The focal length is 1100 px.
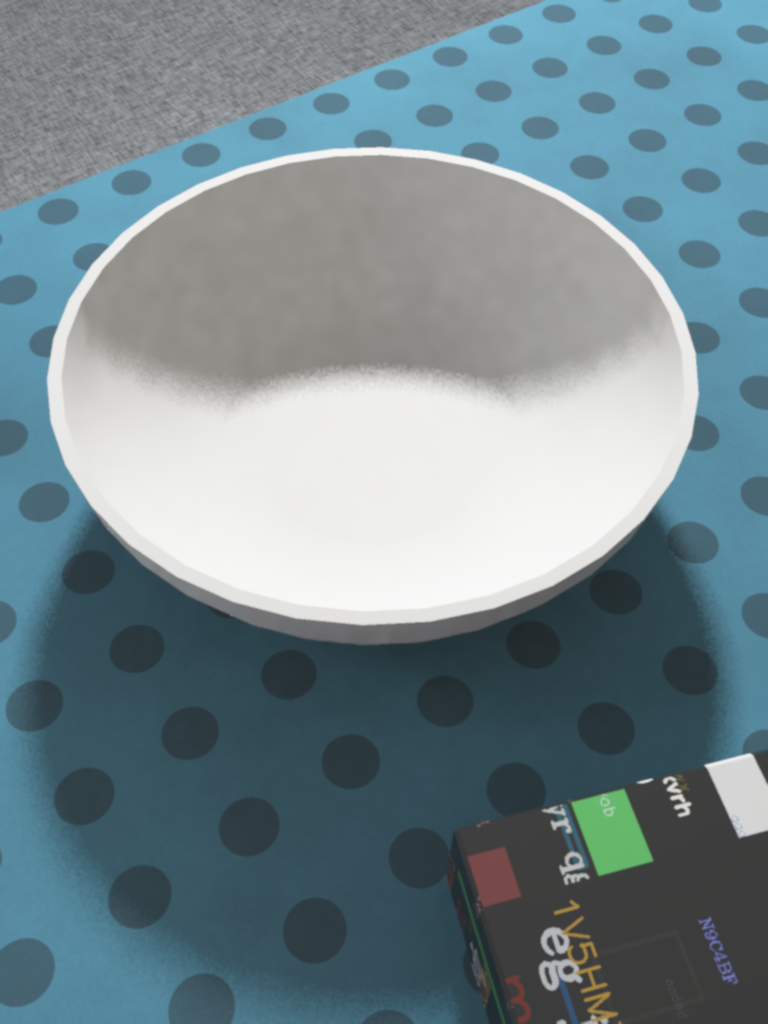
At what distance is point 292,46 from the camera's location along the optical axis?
184.1cm

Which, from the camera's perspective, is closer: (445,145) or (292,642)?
(292,642)

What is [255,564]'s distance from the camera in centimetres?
25.4

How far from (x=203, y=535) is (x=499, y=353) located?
9.5cm

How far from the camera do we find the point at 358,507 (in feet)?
0.880

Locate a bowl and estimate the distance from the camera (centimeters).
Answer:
[372, 393], 29.0 centimeters

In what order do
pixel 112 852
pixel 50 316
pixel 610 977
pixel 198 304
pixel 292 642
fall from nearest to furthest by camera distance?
pixel 610 977
pixel 112 852
pixel 292 642
pixel 198 304
pixel 50 316

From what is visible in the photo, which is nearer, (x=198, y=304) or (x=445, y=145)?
(x=198, y=304)

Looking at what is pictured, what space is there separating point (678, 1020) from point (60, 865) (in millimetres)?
121

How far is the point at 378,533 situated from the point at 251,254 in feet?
0.285

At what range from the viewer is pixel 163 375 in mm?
278

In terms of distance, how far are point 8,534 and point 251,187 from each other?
0.354ft

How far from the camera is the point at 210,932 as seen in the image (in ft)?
0.700

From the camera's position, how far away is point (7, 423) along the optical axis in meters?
0.288

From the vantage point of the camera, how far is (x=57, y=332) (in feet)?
0.819

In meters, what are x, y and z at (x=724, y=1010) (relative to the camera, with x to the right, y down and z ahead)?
(0.056, 0.081, 0.180)

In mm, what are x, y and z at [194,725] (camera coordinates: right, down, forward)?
(-41, 46, 239)

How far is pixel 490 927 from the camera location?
187 millimetres
